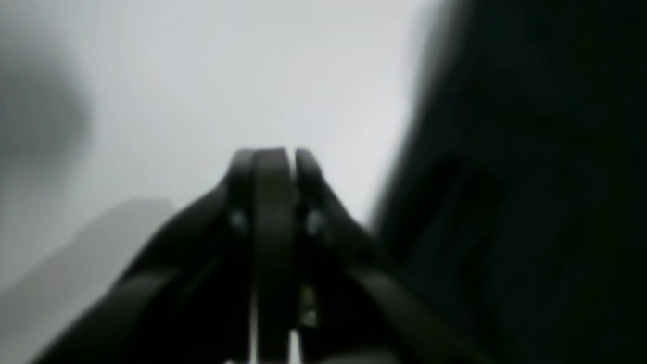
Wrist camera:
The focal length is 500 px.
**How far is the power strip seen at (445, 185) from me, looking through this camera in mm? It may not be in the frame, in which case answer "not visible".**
not visible

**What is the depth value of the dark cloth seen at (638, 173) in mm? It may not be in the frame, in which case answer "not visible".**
Estimated at 213 mm.

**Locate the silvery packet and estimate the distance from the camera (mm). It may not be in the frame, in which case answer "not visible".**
not visible

